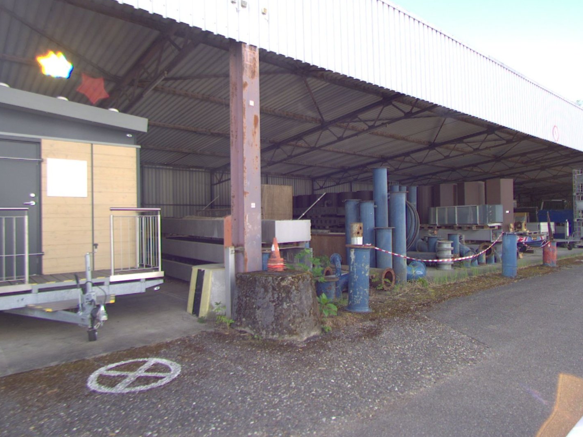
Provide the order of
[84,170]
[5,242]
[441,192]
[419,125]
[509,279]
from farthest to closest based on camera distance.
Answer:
1. [419,125]
2. [441,192]
3. [509,279]
4. [84,170]
5. [5,242]

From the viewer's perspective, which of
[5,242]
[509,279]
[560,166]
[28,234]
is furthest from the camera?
[560,166]

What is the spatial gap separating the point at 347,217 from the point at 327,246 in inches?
50.7

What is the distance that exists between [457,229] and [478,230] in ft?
2.45

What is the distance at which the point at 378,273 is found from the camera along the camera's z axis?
26.7 ft

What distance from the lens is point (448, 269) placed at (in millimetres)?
11038

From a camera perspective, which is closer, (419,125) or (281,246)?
(281,246)

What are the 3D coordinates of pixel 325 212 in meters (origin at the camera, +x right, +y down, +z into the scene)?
(1.58, -0.25, 19.07)

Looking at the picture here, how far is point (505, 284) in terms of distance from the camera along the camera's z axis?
8710 millimetres

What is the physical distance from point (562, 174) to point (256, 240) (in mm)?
37997

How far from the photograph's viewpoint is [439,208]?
48.9 ft

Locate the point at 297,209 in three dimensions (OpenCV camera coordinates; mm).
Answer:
(297, -455, 20575)

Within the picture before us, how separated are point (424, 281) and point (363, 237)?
150cm

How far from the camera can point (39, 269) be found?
230 inches

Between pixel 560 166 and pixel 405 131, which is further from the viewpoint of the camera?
pixel 560 166

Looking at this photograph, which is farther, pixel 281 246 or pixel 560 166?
pixel 560 166

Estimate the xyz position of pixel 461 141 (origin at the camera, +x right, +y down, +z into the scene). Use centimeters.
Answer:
(867, -378, 2111)

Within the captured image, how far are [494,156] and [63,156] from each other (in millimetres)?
25821

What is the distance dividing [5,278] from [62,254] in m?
0.82

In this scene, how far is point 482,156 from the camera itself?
2569cm

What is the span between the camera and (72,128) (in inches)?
241

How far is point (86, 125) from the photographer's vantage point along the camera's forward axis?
627 cm

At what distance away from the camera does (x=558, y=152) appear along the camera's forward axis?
86.5ft
